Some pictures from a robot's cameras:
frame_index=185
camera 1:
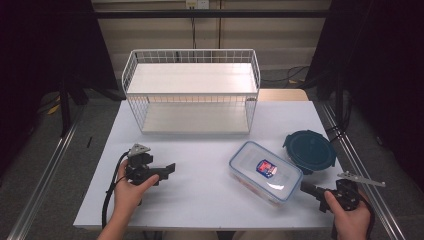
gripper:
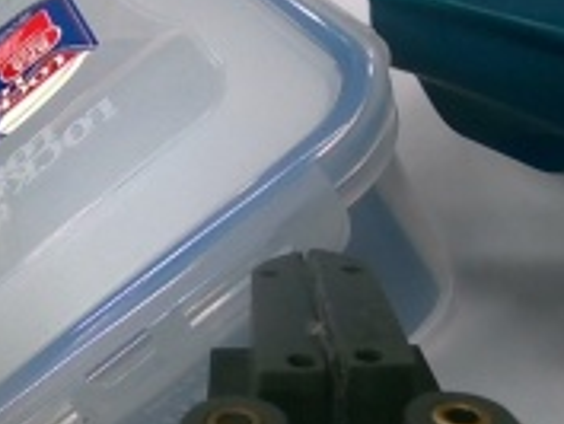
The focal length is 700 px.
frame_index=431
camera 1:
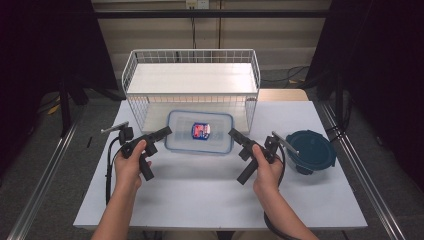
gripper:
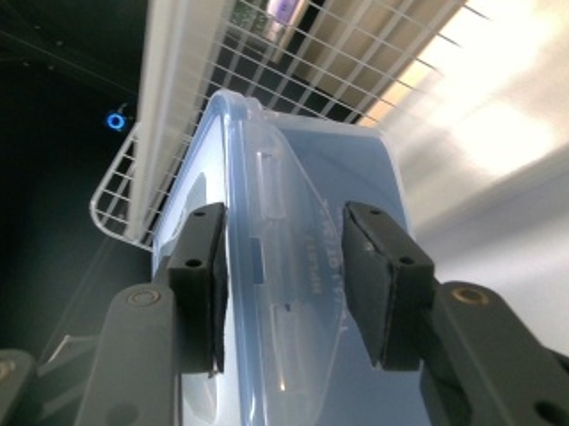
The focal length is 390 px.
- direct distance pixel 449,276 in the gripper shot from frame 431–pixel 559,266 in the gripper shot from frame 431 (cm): 6.1
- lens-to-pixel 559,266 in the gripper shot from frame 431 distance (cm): 16.8
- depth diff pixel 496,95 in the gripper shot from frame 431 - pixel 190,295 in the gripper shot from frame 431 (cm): 15.4
